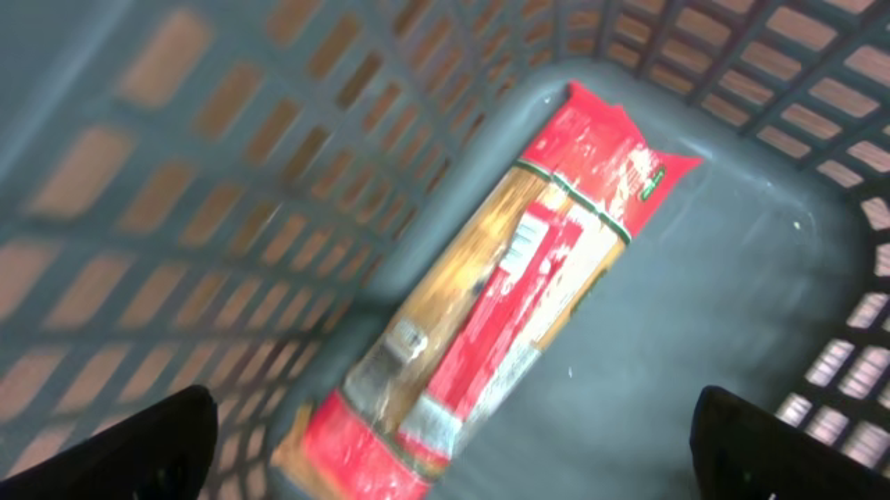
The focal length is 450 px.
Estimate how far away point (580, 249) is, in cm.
25.2
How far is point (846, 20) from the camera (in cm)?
17.6
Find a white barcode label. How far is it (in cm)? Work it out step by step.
Location: (533, 228)
Opposite edges: (510, 272), (537, 219)
Span in the image = sqrt((537 - 510)^2 + (272 - 219)^2) = 59 px
True span: about 3.4 cm
Depth = focal length * true span / span in the image = 450 * 3.4 / 59 = 25.9 cm
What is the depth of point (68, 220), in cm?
12.1
